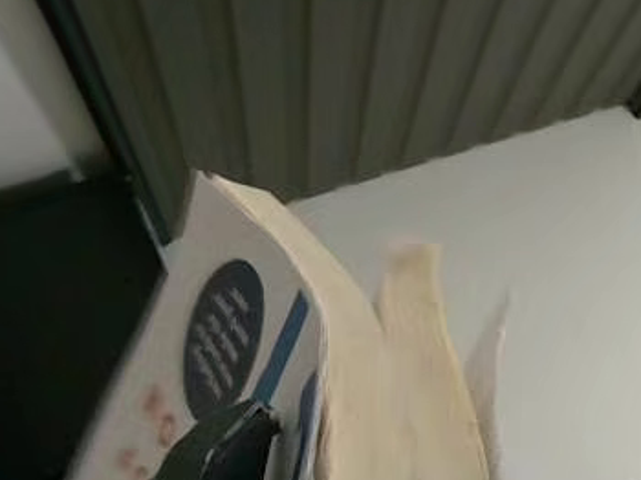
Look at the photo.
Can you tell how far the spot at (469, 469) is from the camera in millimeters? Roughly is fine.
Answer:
Approximately 106mm.
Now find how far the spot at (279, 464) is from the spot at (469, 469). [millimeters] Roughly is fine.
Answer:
Approximately 27mm.
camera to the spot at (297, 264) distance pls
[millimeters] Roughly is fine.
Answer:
Approximately 126mm.
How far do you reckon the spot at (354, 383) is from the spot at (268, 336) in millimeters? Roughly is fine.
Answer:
Approximately 23mm.
